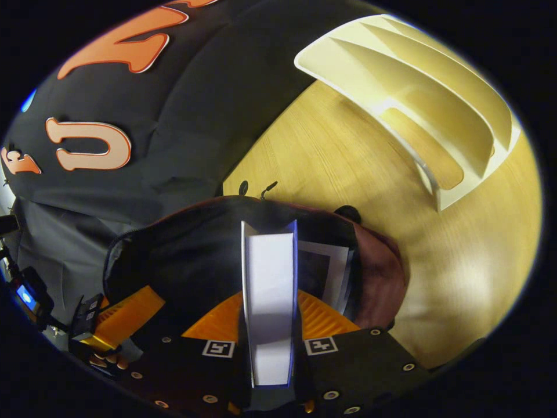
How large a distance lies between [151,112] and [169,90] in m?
0.078

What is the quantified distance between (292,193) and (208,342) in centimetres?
35.7

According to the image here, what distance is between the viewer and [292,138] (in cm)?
43.2

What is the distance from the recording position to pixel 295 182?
1.297 feet

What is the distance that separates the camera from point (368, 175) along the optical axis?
26.4cm

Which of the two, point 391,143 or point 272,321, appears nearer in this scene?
point 272,321

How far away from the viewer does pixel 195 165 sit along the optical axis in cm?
55.2

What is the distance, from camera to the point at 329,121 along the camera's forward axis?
0.344 meters

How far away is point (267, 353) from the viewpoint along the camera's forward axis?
98mm

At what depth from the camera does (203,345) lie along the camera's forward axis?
0.057 meters

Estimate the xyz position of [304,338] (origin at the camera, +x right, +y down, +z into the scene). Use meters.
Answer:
(0.015, 0.074, 0.073)

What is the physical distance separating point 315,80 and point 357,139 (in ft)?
0.912

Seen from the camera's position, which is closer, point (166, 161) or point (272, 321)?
point (272, 321)

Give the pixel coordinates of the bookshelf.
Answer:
(435, 104)

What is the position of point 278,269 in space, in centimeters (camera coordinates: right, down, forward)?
(0.0, 4.4, 11.7)

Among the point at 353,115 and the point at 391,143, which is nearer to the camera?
the point at 391,143

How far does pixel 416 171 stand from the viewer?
20.1cm

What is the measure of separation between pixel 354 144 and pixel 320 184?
10.7 cm
